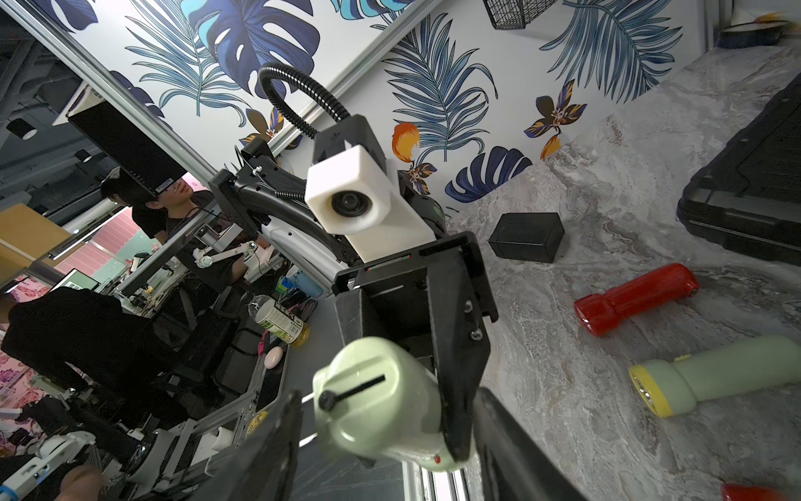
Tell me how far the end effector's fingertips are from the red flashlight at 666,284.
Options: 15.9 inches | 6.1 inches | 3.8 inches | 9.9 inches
15.9 inches
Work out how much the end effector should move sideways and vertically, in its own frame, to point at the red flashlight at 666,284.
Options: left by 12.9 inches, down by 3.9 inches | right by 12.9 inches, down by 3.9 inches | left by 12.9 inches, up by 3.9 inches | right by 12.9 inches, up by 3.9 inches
right by 12.9 inches, down by 3.9 inches
